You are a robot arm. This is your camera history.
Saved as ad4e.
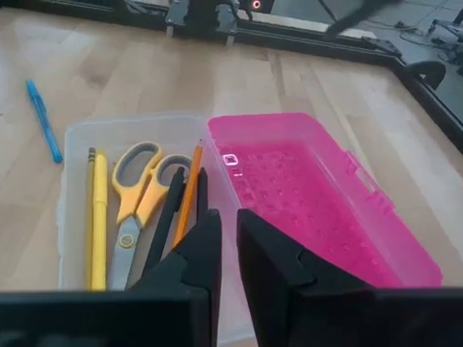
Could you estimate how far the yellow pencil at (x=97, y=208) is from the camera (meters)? 0.243 meters
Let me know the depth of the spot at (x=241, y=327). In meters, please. 0.211 meters
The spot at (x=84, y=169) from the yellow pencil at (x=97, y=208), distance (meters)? 0.051 meters
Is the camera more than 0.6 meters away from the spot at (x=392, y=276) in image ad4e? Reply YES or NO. NO
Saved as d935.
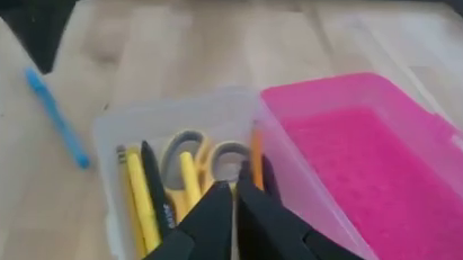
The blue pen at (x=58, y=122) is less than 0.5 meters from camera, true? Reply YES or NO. YES
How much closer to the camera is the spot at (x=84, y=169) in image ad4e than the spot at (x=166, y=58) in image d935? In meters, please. 0.130 meters
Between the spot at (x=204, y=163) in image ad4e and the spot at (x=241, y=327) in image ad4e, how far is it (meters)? 0.149 meters
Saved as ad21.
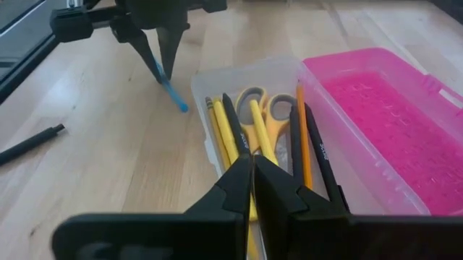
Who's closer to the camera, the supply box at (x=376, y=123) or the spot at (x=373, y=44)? the supply box at (x=376, y=123)
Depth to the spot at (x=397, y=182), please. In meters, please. 0.176 meters
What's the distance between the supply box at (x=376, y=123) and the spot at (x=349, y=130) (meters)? 0.076 meters
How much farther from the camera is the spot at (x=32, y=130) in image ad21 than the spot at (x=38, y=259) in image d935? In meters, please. 0.039 meters
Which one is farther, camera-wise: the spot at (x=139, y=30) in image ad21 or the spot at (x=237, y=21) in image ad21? the spot at (x=237, y=21) in image ad21
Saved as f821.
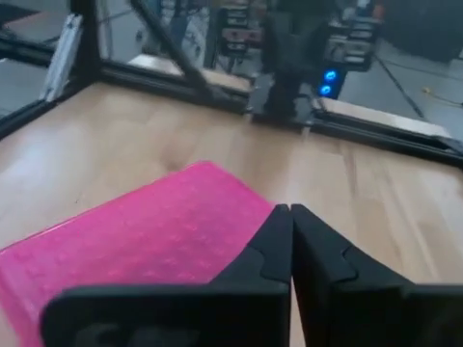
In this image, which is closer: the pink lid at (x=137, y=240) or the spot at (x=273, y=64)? the pink lid at (x=137, y=240)
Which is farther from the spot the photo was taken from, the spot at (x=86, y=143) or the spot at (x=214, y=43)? the spot at (x=86, y=143)
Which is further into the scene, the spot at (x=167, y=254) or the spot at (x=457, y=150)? the spot at (x=457, y=150)
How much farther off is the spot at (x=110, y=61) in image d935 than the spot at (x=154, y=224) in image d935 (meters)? 0.161 meters
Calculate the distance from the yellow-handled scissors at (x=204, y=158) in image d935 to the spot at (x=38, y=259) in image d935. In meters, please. 0.132 meters
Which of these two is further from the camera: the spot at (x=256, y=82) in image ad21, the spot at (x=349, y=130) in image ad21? the spot at (x=256, y=82) in image ad21
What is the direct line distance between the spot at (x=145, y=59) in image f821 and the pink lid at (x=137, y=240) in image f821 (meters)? 0.526 meters
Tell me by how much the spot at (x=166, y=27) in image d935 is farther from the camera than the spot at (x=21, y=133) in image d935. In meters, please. 0.165 meters
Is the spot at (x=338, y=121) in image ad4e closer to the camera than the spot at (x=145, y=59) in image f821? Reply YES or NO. YES
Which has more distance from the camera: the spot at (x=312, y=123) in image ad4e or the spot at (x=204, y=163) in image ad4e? the spot at (x=312, y=123) in image ad4e
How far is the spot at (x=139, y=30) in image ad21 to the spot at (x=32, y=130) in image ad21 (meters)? 0.161 meters
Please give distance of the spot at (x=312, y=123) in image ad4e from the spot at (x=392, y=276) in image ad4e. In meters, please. 0.180 meters
